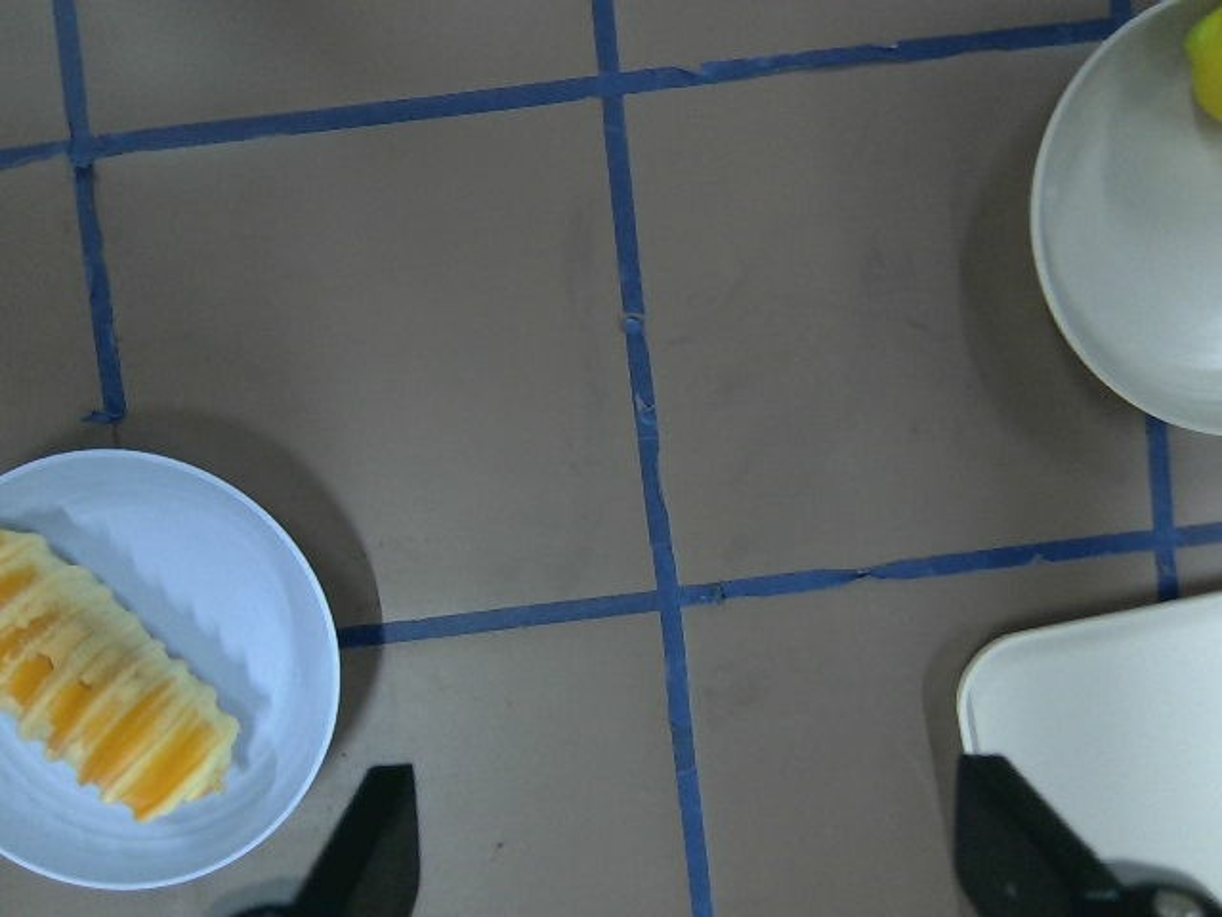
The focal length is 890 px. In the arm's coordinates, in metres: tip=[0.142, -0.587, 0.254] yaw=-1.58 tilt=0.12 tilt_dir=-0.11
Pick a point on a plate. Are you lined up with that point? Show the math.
Plate: at (214, 577)
Going straight down, the gripper lands at: (636, 582)
Offset right in the image ≈ -0.197 m
Offset up in the image ≈ 0.007 m
Image right, in the arm's axes = (cos(yaw), sin(yaw)) = (cos(-1.58), sin(-1.58)) = (-0.009, -1.000)
Image up, in the arm's axes = (-sin(yaw), cos(yaw)) = (1.000, -0.009)
Move = offset right * image right + offset up * image up = -0.197 * (-0.009, -1.000) + 0.007 * (1.000, -0.009) = (0.009, 0.197) m
New position = tip + move = (0.142, -0.587) + (0.009, 0.197) = (0.151, -0.390) m
Length of the move = sqrt(0.009^2 + 0.197^2) = 0.197 m
Lined up (within 0.02 m)? 0.197 >= 0.02, so no
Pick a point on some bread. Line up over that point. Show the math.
Bread: at (90, 688)
Going straight down, the gripper lands at: (636, 582)
Offset right in the image ≈ -0.234 m
Offset up in the image ≈ -0.034 m
Image right, in the arm's axes = (cos(yaw), sin(yaw)) = (cos(-1.58), sin(-1.58)) = (-0.009, -1.000)
Image up, in the arm's axes = (-sin(yaw), cos(yaw)) = (1.000, -0.009)
Move = offset right * image right + offset up * image up = -0.234 * (-0.009, -1.000) + (-0.034) * (1.000, -0.009) = (-0.032, 0.234) m
New position = tip + move = (0.142, -0.587) + (-0.032, 0.234) = (0.110, -0.353) m
Length of the move = sqrt((-0.032)^2 + 0.234^2) = 0.236 m
Already lined up (within 0.02 m)? 0.236 >= 0.02, so no
